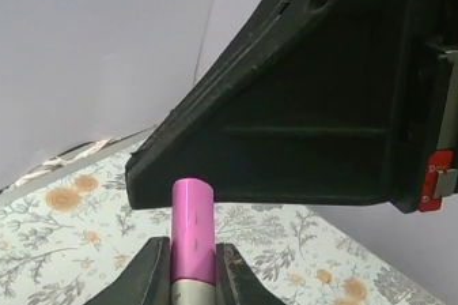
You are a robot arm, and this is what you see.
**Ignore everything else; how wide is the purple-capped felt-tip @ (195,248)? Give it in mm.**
11 millimetres.

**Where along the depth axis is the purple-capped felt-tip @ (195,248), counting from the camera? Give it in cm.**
14.1 centimetres.

